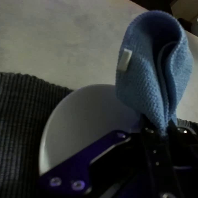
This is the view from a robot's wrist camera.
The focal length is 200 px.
What's the cloth located at (145, 82)'s width?
about 5 centimeters
Camera distance of the cloth located at (145, 82)?
about 13 centimeters
From where the camera stands, is the small pale label located at (124, 59) or the plate located at (86, 118) closer?
the small pale label
